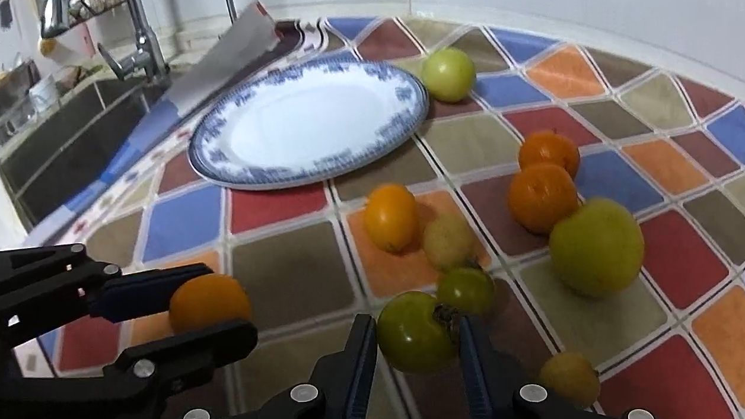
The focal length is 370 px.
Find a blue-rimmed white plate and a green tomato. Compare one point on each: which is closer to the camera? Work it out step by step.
Blue-rimmed white plate: at (305, 123), depth ~ 30.4 cm
Green tomato: at (413, 340), depth ~ 11.6 cm
Comparison: 11.6 < 30.4
Answer: green tomato
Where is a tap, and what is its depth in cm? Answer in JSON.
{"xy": [146, 56], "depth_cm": 47.8}
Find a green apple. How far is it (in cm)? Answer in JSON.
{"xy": [449, 73], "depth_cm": 29.6}
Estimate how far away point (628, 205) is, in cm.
22.7
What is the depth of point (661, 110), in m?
0.315
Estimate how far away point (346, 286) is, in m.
0.190
